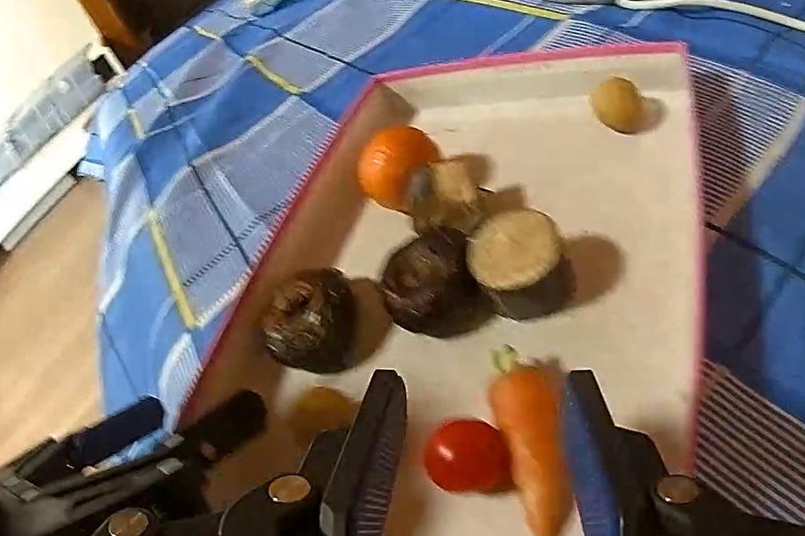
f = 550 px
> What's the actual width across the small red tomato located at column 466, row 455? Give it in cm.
About 2.7 cm across.
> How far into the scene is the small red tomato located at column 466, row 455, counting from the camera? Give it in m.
Approximately 0.158 m.
